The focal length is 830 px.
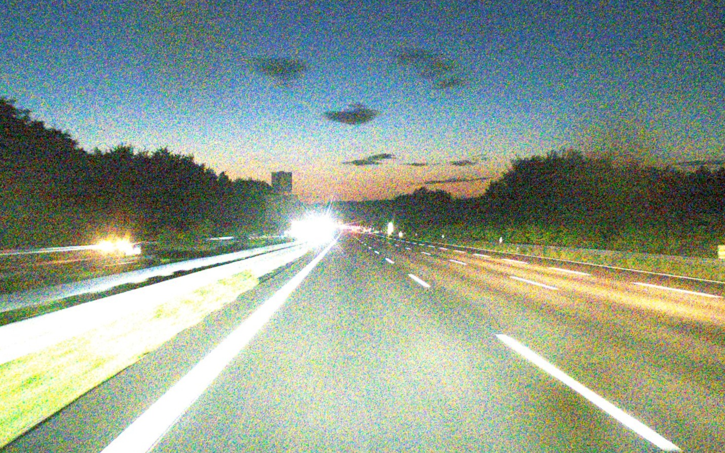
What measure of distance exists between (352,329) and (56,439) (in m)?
7.23

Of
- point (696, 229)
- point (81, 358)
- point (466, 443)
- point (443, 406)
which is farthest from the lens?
point (696, 229)

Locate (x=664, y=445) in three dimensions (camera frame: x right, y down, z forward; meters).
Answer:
(2.24, 1.55, 6.14)

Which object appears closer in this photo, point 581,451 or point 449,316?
point 581,451

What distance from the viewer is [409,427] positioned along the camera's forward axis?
6602mm

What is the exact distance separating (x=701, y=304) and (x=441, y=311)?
6.97 meters

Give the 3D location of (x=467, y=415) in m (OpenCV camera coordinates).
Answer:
(0.89, 1.53, 7.01)

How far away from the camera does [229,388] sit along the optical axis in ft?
26.5

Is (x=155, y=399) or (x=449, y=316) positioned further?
(x=449, y=316)

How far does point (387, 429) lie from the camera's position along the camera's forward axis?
650cm

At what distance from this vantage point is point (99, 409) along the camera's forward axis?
711 centimetres

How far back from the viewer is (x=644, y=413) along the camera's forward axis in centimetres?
705

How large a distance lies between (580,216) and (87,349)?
5820 centimetres

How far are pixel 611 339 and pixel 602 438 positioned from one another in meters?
6.41

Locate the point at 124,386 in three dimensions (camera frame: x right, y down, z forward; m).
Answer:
(-2.35, 1.51, 8.15)

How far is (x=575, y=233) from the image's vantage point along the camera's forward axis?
6511cm

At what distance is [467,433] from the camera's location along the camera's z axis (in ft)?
21.1

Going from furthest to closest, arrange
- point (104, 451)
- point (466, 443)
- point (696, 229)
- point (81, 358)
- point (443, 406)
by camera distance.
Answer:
1. point (696, 229)
2. point (81, 358)
3. point (443, 406)
4. point (466, 443)
5. point (104, 451)

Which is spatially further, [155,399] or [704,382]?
[704,382]

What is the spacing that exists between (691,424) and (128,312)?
23.2 ft

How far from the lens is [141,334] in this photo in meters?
10.6

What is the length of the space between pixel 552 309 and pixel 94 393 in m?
11.4

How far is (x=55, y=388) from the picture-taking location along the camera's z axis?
743 centimetres
